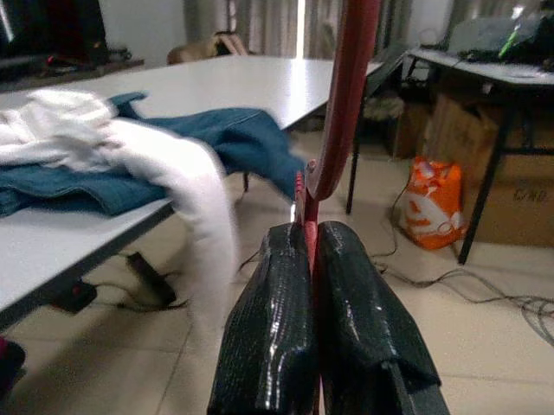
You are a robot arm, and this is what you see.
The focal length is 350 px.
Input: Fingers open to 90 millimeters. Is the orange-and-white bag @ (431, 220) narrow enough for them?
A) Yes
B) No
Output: B)
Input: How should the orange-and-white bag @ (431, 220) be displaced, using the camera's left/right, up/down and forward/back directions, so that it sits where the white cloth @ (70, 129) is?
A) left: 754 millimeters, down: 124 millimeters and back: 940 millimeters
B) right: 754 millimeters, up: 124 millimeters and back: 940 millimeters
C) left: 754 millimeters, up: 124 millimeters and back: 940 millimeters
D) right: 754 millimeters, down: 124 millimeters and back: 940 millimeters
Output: C)
